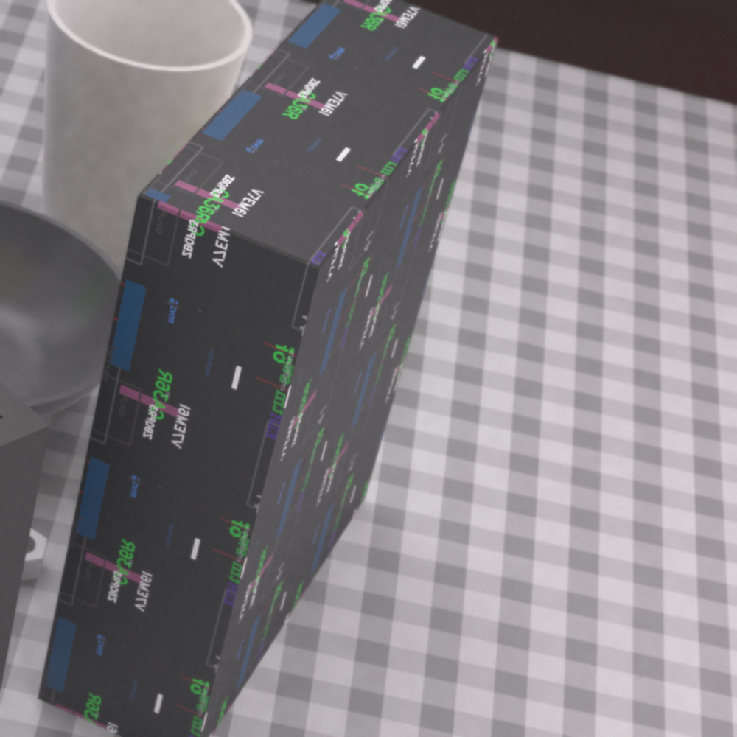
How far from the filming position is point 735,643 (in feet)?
3.265

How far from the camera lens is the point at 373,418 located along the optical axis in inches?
37.59

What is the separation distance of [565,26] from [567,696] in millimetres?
582

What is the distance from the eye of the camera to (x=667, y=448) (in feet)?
3.567

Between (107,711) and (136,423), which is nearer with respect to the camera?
(136,423)

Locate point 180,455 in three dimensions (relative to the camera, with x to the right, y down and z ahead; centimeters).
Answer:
(-6.0, 2.8, 80.7)

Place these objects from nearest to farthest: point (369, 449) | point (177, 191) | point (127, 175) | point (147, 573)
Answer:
point (177, 191) < point (147, 573) < point (369, 449) < point (127, 175)

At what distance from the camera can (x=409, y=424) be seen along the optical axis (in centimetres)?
106.0

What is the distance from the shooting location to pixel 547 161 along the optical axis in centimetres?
125.4

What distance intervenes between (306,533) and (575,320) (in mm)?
275

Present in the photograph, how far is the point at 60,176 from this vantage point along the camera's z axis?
1.083m

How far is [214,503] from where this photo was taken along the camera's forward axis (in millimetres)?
812

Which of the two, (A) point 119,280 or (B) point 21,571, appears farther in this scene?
(A) point 119,280

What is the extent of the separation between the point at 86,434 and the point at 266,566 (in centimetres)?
17.2

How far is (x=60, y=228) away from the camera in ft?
3.448

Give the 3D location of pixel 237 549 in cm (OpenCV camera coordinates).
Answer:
(-4.2, 5.9, 81.9)

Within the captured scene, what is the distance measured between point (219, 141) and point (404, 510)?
0.866ft
